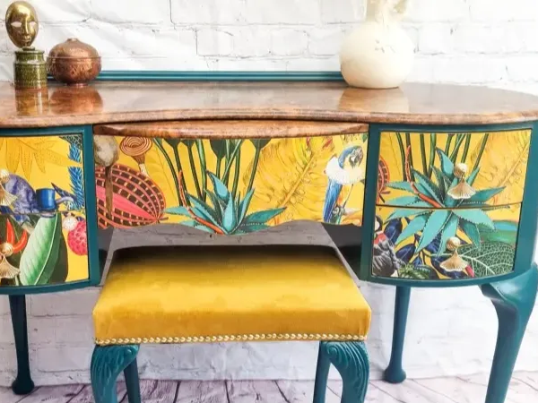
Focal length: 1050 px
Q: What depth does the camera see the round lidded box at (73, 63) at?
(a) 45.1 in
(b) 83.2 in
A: b
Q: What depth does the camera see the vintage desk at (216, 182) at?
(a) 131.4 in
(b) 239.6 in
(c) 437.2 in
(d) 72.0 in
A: d
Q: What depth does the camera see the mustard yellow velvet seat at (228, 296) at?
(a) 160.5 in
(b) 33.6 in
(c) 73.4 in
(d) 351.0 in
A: c
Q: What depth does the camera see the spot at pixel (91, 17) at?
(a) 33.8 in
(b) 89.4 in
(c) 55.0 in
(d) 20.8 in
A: b
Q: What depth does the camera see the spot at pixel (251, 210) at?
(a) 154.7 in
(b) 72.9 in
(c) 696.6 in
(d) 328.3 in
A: b
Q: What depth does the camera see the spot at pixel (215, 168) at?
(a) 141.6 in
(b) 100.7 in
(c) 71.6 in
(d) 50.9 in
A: c
